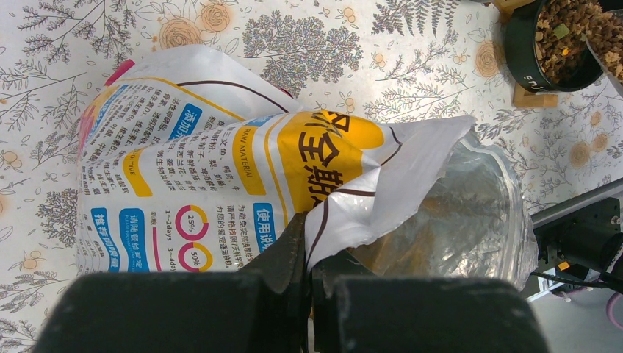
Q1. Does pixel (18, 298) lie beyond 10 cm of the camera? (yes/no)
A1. yes

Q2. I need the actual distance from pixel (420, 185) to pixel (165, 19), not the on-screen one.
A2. about 30.5 cm

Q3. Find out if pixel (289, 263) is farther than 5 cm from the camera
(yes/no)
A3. yes

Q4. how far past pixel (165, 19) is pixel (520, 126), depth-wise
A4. about 12.9 cm

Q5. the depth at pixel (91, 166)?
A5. about 17.8 cm

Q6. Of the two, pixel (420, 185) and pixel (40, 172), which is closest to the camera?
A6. pixel (420, 185)

